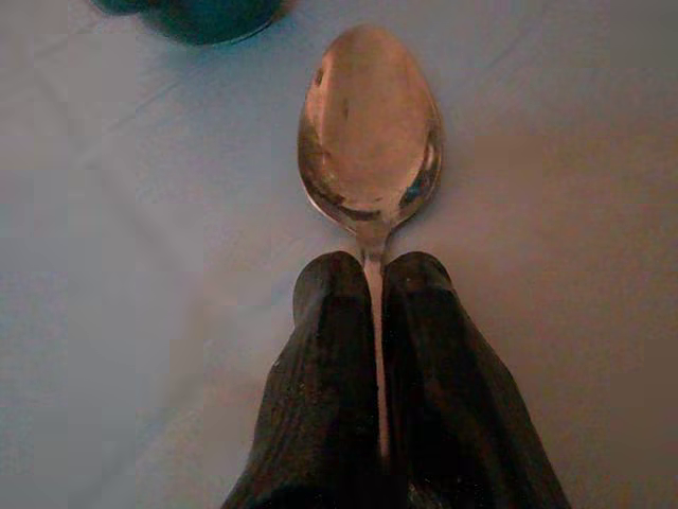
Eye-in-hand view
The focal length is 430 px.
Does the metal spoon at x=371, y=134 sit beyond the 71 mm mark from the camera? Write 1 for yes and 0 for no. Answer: 1
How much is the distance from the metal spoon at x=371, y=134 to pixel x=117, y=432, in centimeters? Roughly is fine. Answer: Around 10 cm, point to point.
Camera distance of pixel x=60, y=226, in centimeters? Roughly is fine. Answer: Estimated at 14 cm.
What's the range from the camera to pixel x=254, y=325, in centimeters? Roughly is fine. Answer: Roughly 11 cm from the viewpoint.
